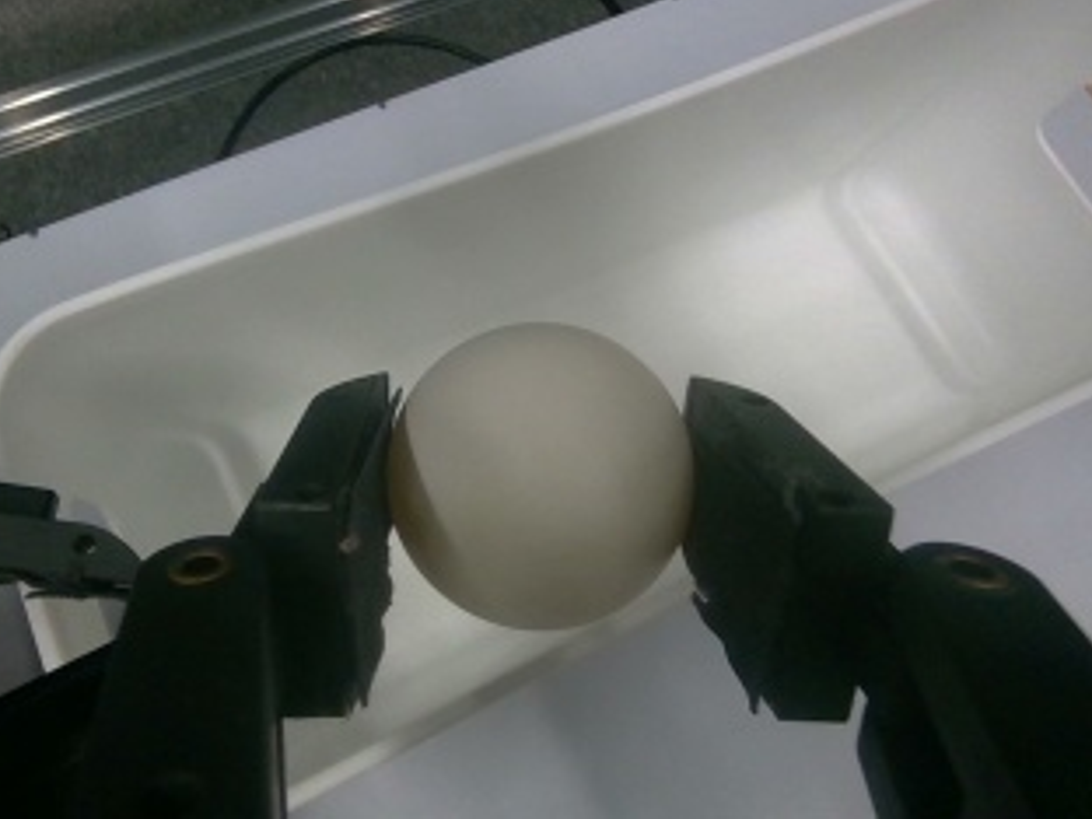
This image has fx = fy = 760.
A gripper closing on the white ball needs an opening of about 3.6 cm.
The camera is separated from the white ball by 8.6 cm.
